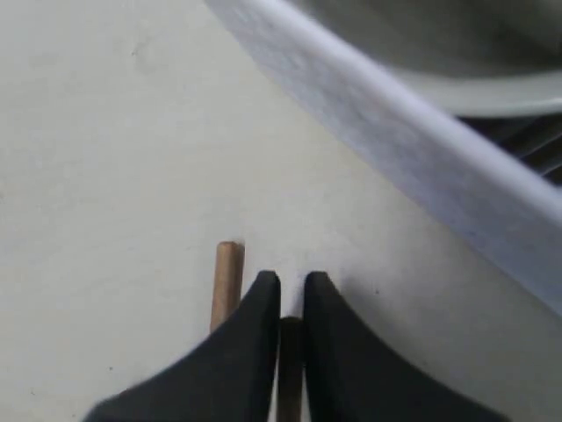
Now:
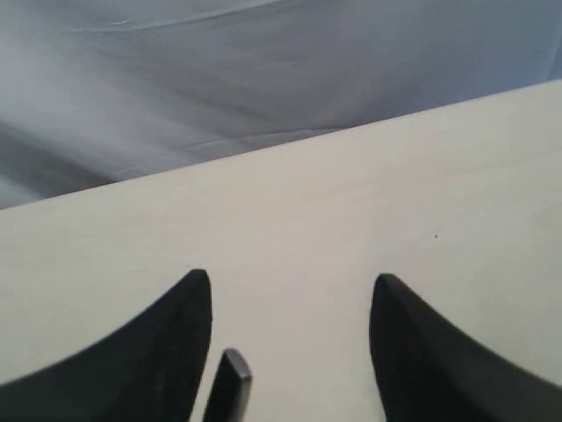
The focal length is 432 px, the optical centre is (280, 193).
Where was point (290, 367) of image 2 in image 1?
out of view
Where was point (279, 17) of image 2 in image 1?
out of view
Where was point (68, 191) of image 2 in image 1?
out of view
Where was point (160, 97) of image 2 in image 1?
out of view
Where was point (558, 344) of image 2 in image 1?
out of view
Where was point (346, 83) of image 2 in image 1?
out of view
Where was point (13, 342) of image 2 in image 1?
out of view
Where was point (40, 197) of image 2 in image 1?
out of view
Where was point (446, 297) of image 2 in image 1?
out of view
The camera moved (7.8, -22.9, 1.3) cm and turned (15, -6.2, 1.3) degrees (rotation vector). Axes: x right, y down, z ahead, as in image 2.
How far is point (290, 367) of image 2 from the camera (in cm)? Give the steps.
In image 1: out of view, so can't triangulate
Estimated depth ~ 21.3 cm
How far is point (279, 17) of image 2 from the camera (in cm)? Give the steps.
In image 1: out of view, so can't triangulate
Estimated depth ~ 53.6 cm
